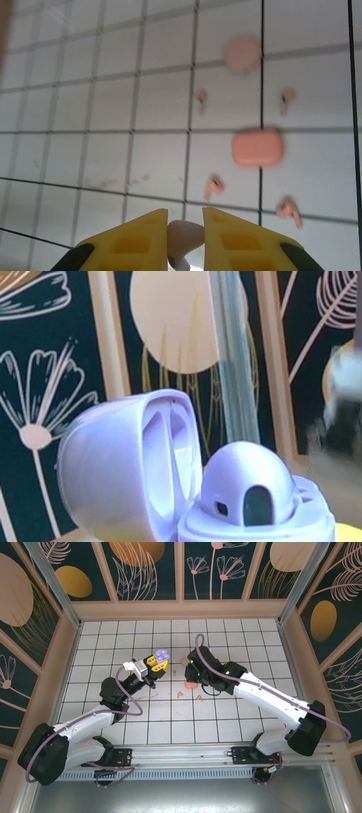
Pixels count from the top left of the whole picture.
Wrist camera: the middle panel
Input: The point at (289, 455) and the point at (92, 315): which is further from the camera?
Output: the point at (289, 455)
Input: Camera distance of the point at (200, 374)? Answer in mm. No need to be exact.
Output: roughly 879 mm
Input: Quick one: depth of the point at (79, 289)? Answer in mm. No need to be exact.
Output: roughly 701 mm
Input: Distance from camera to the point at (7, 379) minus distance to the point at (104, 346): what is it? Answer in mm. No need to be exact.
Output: roughly -100 mm
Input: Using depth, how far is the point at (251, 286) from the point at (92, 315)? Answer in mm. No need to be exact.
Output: roughly 303 mm
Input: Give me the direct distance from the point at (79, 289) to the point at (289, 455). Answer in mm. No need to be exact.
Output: roughly 459 mm
